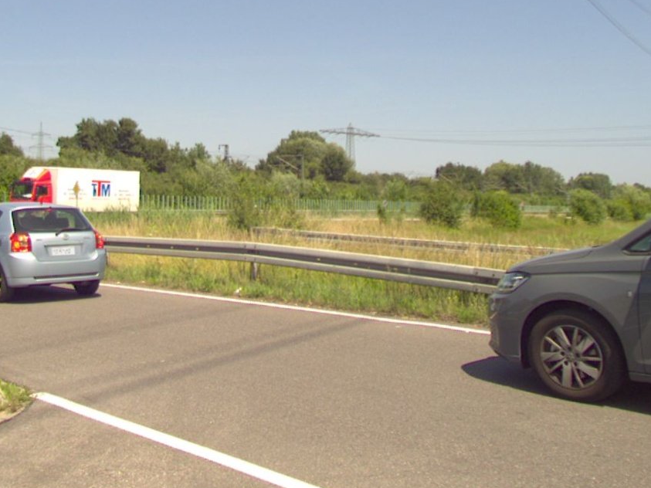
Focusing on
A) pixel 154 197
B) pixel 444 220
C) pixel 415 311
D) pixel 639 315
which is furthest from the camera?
pixel 154 197

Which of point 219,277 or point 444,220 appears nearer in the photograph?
point 219,277

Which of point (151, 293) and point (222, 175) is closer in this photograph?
point (151, 293)

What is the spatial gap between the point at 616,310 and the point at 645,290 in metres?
0.50

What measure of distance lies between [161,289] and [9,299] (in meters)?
2.91

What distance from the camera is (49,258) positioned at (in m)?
10.6

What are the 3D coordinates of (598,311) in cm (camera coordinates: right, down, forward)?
(183, 43, 571)

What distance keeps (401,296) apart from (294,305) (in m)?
1.60

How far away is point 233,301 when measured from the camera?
445 inches

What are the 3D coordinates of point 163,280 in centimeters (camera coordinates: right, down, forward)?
(-284, 63, 1326)

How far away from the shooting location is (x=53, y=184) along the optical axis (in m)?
44.7

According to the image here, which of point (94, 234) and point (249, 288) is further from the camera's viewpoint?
point (249, 288)

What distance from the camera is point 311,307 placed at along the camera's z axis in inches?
426

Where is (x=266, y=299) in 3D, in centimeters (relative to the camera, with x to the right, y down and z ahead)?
(-90, 80, 1142)

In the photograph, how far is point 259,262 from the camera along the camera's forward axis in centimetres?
1214

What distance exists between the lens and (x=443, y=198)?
5451 cm

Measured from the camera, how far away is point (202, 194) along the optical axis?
74.9 m

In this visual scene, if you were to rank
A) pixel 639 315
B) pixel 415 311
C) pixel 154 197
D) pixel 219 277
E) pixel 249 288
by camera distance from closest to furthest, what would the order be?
1. pixel 639 315
2. pixel 415 311
3. pixel 249 288
4. pixel 219 277
5. pixel 154 197

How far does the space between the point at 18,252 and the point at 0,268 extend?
342mm

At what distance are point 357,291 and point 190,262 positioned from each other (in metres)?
3.64

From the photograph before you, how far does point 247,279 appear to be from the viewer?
12.5 m

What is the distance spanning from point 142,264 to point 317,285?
596 centimetres

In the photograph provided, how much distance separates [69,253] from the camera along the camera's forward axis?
10941mm
